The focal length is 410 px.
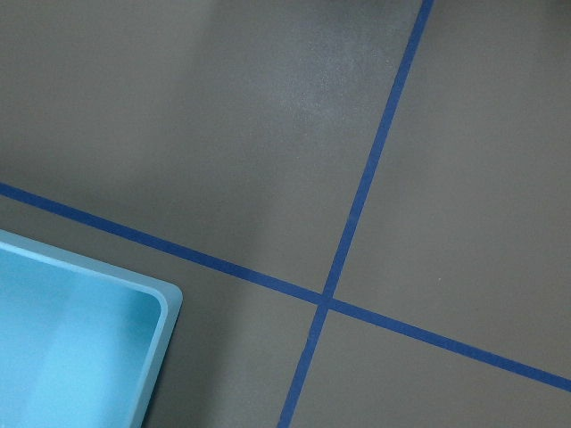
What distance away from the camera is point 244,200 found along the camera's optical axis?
371mm

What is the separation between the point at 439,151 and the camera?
0.382m

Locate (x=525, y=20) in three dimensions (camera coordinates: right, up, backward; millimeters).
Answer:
(231, 185, -395)

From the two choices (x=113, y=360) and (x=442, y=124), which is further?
(x=442, y=124)

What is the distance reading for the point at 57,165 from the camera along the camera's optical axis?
0.366 metres

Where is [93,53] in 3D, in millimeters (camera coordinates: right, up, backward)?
(-176, 145, -375)

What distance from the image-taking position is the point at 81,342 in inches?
14.00

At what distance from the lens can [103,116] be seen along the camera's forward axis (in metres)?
0.371

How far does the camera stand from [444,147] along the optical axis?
1.255 ft

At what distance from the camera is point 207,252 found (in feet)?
1.203

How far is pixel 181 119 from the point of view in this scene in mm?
374

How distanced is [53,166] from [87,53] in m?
0.108

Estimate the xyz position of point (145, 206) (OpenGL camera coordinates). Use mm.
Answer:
(-125, 5, -367)

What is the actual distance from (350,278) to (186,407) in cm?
18.2

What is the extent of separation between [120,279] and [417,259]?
0.251 metres

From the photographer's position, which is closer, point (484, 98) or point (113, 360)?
point (113, 360)

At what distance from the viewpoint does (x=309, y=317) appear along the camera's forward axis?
1.202ft

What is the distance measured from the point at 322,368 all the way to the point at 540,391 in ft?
0.655

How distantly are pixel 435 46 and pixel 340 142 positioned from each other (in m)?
0.131

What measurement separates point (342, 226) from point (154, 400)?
0.223m
